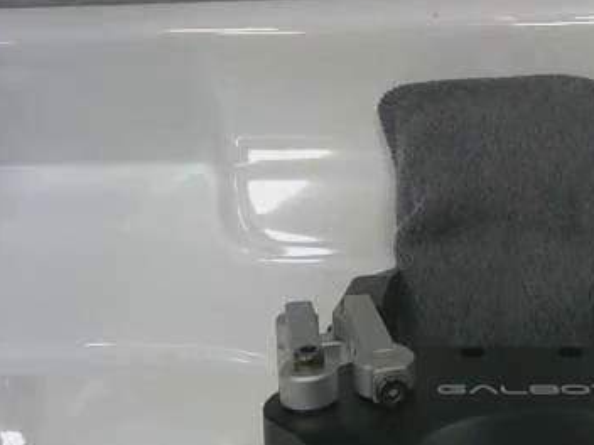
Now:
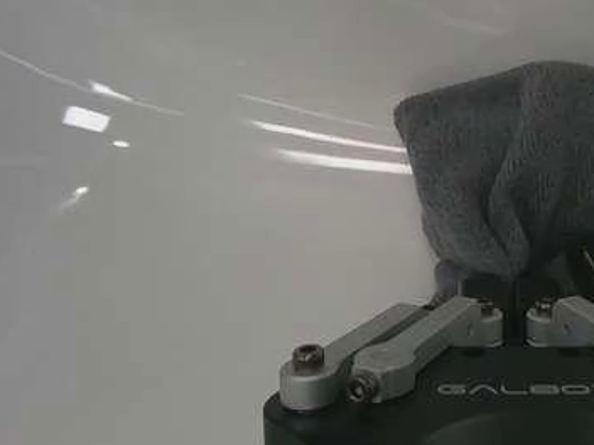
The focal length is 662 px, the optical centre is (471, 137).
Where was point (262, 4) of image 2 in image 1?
out of view
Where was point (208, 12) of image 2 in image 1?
out of view
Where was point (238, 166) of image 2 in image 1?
out of view
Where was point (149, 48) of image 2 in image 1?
out of view
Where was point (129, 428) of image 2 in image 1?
out of view
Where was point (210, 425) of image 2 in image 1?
out of view
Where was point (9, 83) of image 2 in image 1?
out of view
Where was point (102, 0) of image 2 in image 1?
out of view
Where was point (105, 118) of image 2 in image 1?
out of view
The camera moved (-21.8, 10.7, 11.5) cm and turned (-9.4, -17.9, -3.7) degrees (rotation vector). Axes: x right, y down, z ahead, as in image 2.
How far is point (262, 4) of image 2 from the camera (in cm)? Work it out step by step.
In image 1: out of view, so can't triangulate
Depth ~ 25.0 cm
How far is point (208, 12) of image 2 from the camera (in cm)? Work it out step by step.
In image 1: out of view, so can't triangulate
Depth ~ 25.7 cm
